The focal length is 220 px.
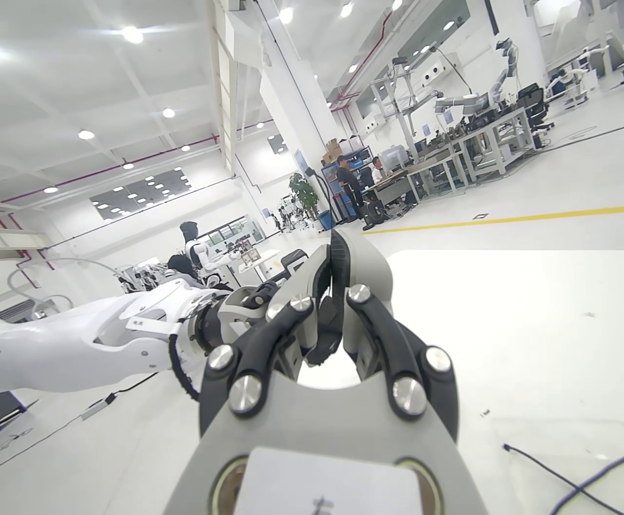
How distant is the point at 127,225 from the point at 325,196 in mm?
5185

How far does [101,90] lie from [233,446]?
21.309ft

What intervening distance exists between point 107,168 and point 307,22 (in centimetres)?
594.8

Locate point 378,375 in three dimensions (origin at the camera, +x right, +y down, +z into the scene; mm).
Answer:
(14, 40, 64)

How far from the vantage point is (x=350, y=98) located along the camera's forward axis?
261.61 inches

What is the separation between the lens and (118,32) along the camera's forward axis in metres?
3.502

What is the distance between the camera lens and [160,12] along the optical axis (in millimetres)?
3611

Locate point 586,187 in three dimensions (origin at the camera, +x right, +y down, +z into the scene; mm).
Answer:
(2348, -491, 1993)

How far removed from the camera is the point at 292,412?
0.055m

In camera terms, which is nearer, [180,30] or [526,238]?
[526,238]

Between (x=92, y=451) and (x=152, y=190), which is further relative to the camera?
(x=152, y=190)

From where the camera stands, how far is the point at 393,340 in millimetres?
70

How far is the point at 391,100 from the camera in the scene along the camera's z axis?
4136mm

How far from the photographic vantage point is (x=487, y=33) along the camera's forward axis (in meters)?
4.414

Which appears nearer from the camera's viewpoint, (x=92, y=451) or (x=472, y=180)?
(x=92, y=451)

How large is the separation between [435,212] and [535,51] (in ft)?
14.382

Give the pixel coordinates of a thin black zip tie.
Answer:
[326,195]

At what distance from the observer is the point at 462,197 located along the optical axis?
337.2cm
